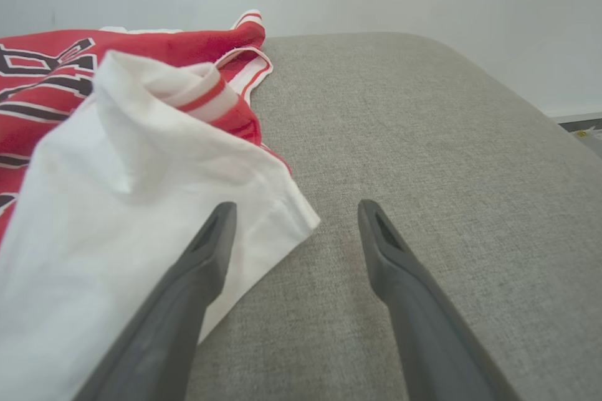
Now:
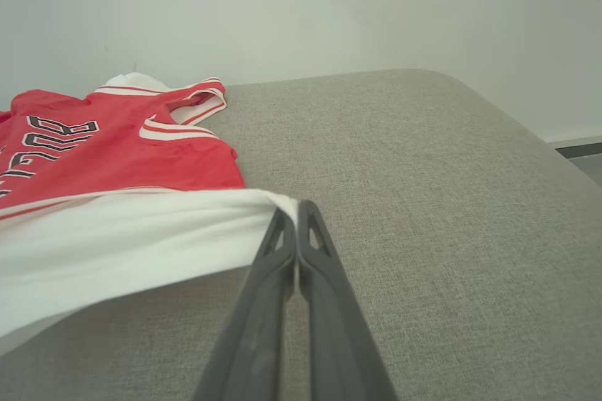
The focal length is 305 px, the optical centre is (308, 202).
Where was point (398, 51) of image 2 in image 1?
[379, 12]
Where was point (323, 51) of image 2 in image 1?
[293, 6]
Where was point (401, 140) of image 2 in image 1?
[407, 122]
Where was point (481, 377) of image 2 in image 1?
out of view
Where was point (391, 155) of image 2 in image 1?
[398, 143]
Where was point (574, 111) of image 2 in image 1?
[549, 89]
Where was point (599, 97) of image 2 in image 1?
[574, 75]
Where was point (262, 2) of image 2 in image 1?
out of view
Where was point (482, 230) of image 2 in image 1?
[533, 256]
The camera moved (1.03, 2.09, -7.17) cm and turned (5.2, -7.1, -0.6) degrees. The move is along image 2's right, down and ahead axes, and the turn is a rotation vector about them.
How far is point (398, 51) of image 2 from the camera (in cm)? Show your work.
Match in image 1: (379, 12)
Lens distortion: small
Corrected for the turn = (379, 12) rotated by (-5.2, 7.1, 0.6) degrees = (417, 43)
Shift in x = 417 − 398 = 19 px
Pixels from centre = 417 − 308 = 109 px
Depth = (focal length × move right − pixels from centre × move ahead) ÷ shift = (305 × 1.03 − 109 × (-7.17)) ÷ 19 = (314.15 − (-781.53)) ÷ 19 = 1095.68 ÷ 19 = 57.7 cm
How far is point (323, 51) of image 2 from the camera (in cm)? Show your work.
Match in image 1: (293, 6)
Lens distortion: small
Corrected for the turn = (293, 6) rotated by (-5.2, 7.1, 0.6) degrees = (332, 43)
Shift in x = 332 − 323 = 9 px, too small to triangulate
Estimated depth ≈ 55.6 cm
